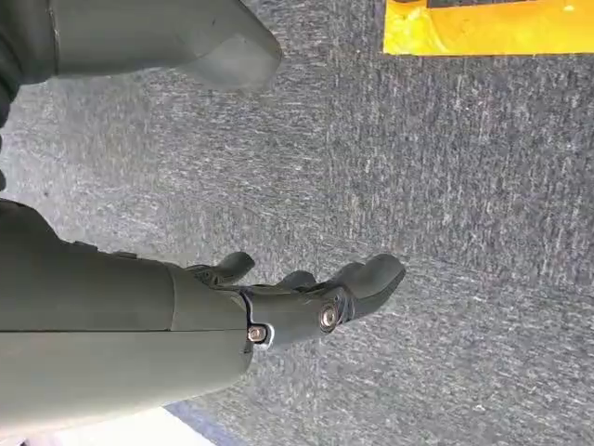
Find out if the spot at (x=287, y=182) is farther than 100 centimeters from the camera
(a) No
(b) Yes
(a)
The spot at (x=206, y=201) or the spot at (x=121, y=175), which one's closer?
(a) the spot at (x=121, y=175)
(b) the spot at (x=206, y=201)
(b)
Could you check which is nearer to the camera, the spot at (x=162, y=112) or the spot at (x=481, y=340)?
(a) the spot at (x=162, y=112)
(b) the spot at (x=481, y=340)
(b)
